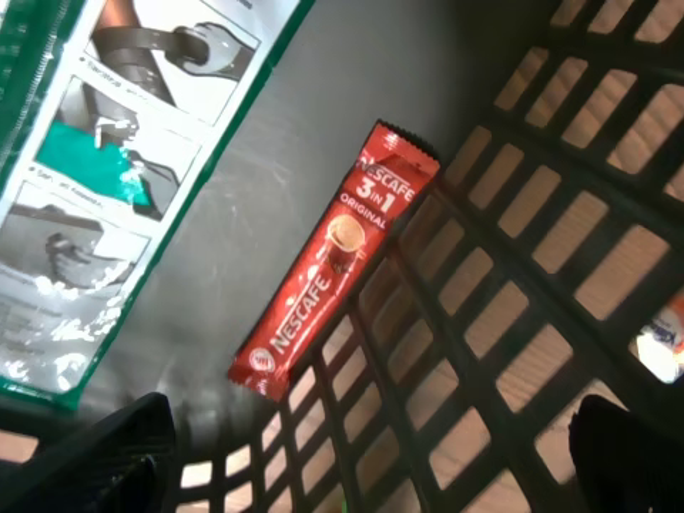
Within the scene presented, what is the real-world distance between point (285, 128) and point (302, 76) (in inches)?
0.91

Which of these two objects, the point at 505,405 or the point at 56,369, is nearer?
the point at 505,405

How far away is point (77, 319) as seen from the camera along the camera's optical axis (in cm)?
22.1

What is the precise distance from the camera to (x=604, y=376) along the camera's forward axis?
4.42 inches

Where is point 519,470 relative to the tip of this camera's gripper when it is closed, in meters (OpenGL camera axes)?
(0.043, -0.024, -0.027)

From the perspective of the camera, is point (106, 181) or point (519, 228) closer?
point (519, 228)

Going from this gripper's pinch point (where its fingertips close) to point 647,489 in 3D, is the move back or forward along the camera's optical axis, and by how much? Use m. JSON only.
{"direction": "back", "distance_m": 0.028}

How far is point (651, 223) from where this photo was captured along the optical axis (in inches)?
4.59

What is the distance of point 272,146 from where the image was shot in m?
0.204

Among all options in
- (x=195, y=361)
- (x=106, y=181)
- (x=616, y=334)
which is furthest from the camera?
(x=195, y=361)

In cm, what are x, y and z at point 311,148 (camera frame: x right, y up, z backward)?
(-1.3, 4.8, -20.8)

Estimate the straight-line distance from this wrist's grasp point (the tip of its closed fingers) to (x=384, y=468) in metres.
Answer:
0.085

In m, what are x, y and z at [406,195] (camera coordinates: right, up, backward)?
(0.030, 0.028, -0.212)

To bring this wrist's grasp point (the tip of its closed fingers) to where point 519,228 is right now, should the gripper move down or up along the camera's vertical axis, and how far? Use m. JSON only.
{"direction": "up", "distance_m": 0.043}

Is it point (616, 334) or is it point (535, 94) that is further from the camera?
point (535, 94)

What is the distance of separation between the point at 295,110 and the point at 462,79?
0.242ft

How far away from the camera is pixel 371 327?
210 millimetres

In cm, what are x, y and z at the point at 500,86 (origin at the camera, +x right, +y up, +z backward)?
(6.9, 7.4, -19.6)

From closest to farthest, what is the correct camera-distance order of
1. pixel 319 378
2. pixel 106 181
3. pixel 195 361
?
pixel 106 181
pixel 319 378
pixel 195 361

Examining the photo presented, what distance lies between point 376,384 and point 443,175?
0.315 feet

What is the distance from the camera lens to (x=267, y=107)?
196 mm

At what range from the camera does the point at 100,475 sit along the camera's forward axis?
3.00 inches

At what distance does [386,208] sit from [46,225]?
14.4cm

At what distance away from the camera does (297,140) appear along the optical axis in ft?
0.673

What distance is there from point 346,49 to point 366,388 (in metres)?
0.141

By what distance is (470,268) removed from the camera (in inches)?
6.64

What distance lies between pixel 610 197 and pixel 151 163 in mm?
168
